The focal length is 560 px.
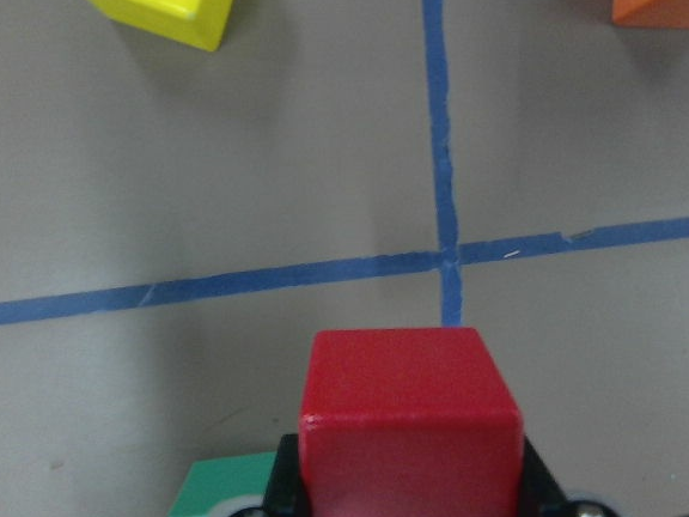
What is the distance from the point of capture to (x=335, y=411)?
0.128 meters

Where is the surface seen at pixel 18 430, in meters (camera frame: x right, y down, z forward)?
(-0.155, 0.082, 0.271)

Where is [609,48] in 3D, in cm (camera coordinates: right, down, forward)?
(12.0, -9.5, 24.8)

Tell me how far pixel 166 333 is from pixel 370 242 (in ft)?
0.343

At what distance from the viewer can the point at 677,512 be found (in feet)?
0.973

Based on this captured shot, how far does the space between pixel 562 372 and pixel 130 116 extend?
0.237 m

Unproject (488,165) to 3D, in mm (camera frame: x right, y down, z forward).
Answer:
(67, -43, 257)

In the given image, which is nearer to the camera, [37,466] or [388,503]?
[388,503]

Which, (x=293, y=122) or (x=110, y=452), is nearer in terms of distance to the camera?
(x=293, y=122)

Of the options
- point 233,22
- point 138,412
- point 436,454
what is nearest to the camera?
point 436,454

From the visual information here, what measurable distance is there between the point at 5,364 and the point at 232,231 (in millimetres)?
123

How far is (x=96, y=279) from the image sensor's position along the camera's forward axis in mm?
261

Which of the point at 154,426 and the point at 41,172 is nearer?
the point at 41,172

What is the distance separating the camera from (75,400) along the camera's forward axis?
27.0 cm

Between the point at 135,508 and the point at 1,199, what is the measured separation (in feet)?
0.526

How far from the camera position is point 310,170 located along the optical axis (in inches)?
10.01

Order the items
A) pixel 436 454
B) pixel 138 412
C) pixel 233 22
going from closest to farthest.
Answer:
pixel 436 454
pixel 233 22
pixel 138 412

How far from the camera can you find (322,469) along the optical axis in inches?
5.06

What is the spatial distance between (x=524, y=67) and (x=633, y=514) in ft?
0.790

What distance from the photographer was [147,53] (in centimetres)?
24.2

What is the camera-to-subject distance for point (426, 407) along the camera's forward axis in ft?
0.420

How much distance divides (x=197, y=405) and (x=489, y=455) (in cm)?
18.1

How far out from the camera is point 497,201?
26.0 cm
